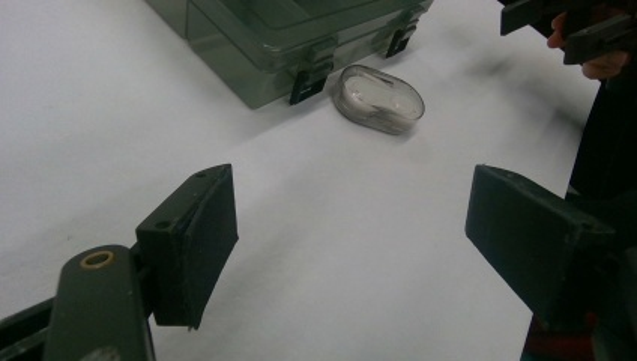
i need the depth for the box at (278, 38) Answer: 16.6 cm
Distance, point (101, 77) to the box at (278, 38)? Answer: 9.4 cm
I want to know how far point (181, 106) is from the oval case at (380, 97). Answer: 12.5 cm
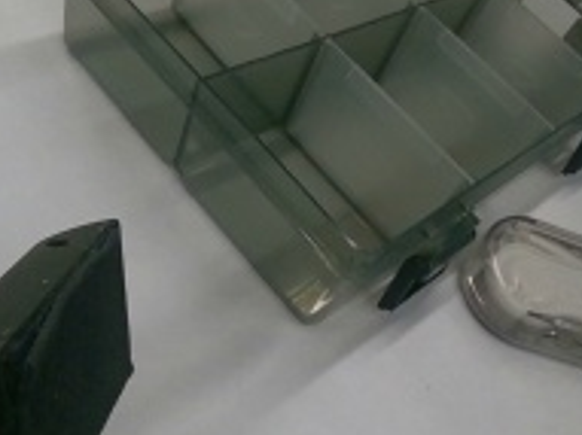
i need the depth for the box at (361, 114) Answer: 20.2 cm
Distance, point (495, 336) to the box at (361, 114)? Answer: 8.2 cm
I want to know how far point (422, 354) is from point (449, 193). Answer: 4.9 cm
